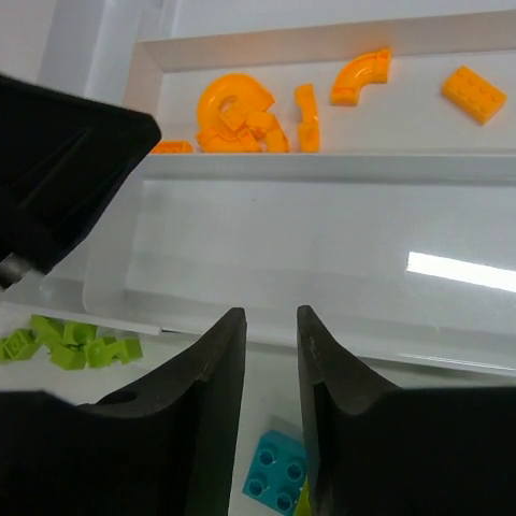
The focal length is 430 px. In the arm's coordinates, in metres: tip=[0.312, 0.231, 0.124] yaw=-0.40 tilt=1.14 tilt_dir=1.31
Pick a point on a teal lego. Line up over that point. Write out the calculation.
Teal lego: at (275, 473)
Going straight down, the gripper lands at: (327, 336)
Error right in the picture ~ -0.027 m
Error up in the picture ~ -0.070 m
Picture right, in the arm's axes = (cos(yaw), sin(yaw)) = (cos(-0.40), sin(-0.40)) = (0.921, -0.389)
Picture up, in the arm's axes = (-sin(yaw), cos(yaw)) = (0.389, 0.921)
Move = error right * picture right + error up * picture up = -0.027 * (0.921, -0.389) + (-0.070) * (0.389, 0.921) = (-0.052, -0.054) m
Goal = tip + move = (0.312, 0.231) + (-0.052, -0.054) = (0.260, 0.177) m
Distance to move = sqrt((-0.052)**2 + (-0.054)**2) = 0.075 m
Lined up before moving (within 0.02 m)? 0.075 >= 0.02, so no
